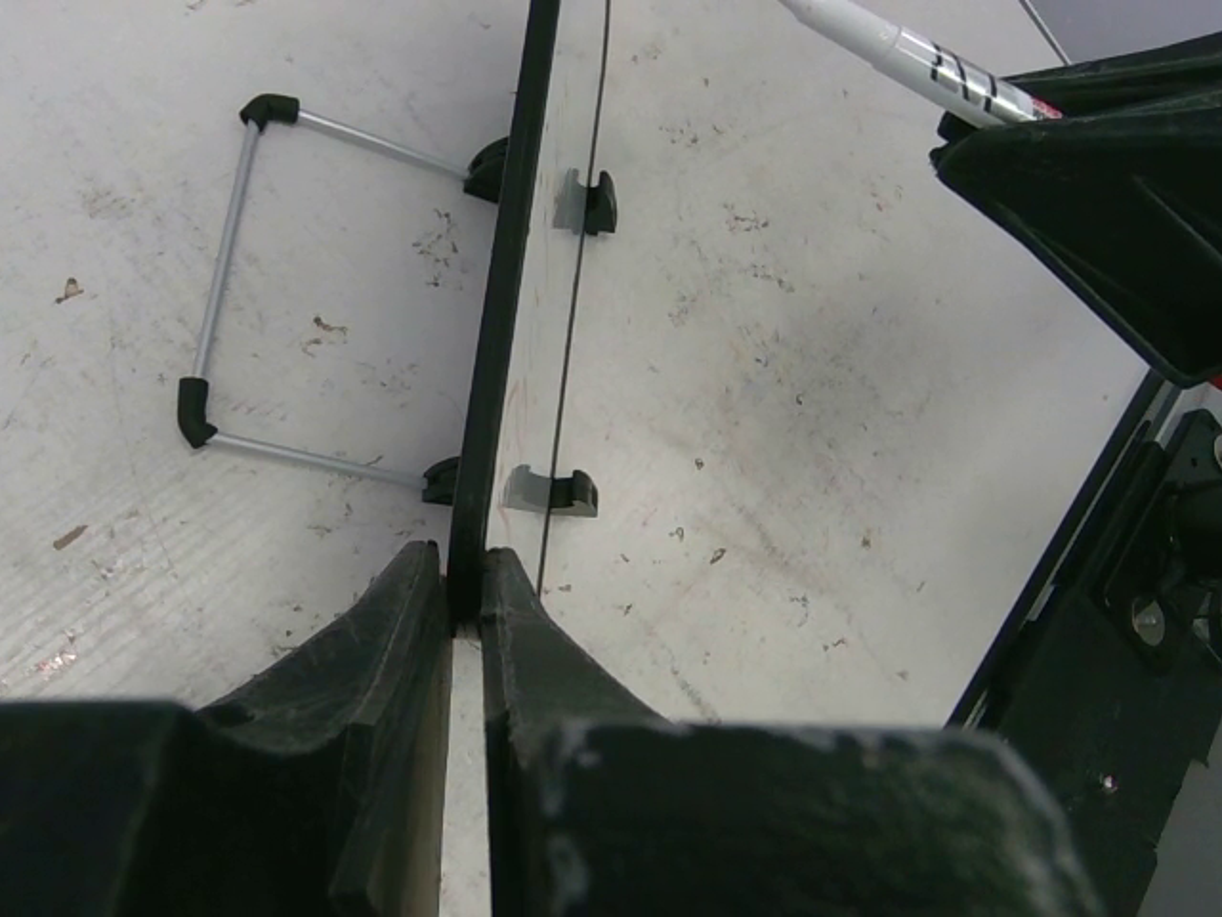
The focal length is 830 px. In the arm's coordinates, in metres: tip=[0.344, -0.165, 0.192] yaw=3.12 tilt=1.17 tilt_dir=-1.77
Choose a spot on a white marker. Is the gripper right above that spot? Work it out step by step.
White marker: at (904, 56)
Spot straight below the gripper: (295, 622)
Error right in the image ≈ 0.091 m
Error up in the image ≈ 0.115 m
Image right, in the arm's axes = (cos(yaw), sin(yaw)) = (cos(3.12), sin(3.12)) = (-1.000, 0.022)
Image up, in the arm's axes = (-sin(yaw), cos(yaw)) = (-0.022, -1.000)
Move = error right × image right + error up × image up = 0.091 × (-1.000, 0.022) + 0.115 × (-0.022, -1.000) = (-0.094, -0.113) m
New position = tip + move = (0.344, -0.165) + (-0.094, -0.113) = (0.250, -0.278) m
Distance to move = √((-0.094)² + (-0.113)²) = 0.147 m
Lined up (within 0.02 m)? 0.147 ≥ 0.02, so no
